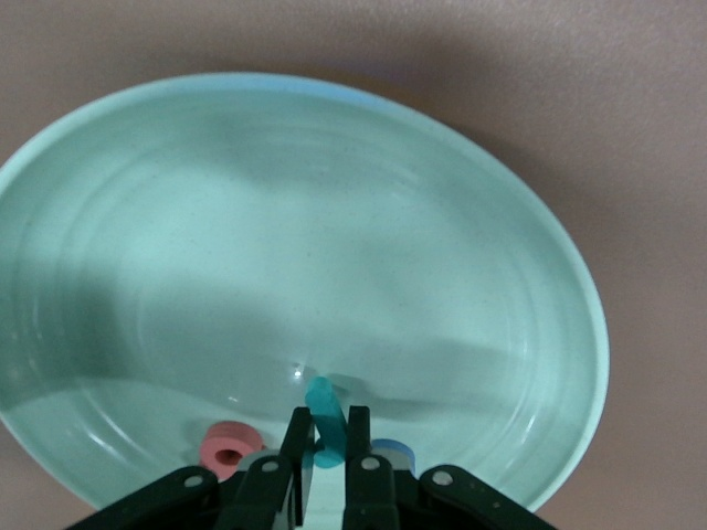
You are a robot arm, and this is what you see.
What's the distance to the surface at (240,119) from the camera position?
Around 10.6 centimetres.
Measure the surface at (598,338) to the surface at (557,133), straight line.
I'd say 5.8 centimetres.
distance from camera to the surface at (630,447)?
It's roughly 17.2 centimetres from the lens.
